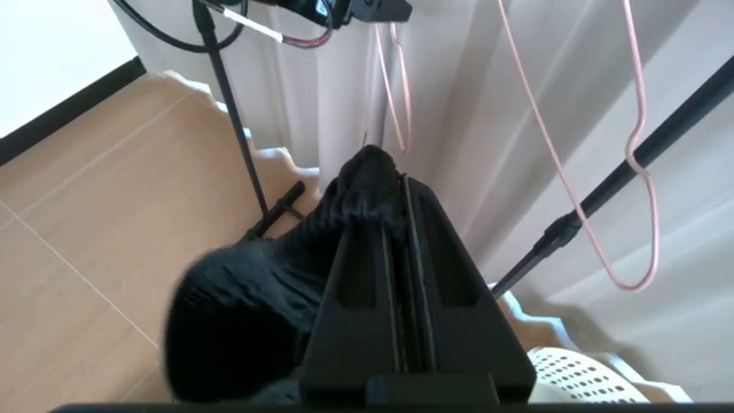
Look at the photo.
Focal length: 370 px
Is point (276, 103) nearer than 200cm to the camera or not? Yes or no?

yes

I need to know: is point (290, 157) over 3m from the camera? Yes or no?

no

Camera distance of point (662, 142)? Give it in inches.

Maybe 13.6in.

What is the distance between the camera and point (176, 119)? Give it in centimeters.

Somewhere near 166.8cm.

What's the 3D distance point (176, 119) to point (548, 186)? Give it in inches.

Estimated: 61.2in.

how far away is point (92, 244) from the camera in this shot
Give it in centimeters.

Around 133.5cm.

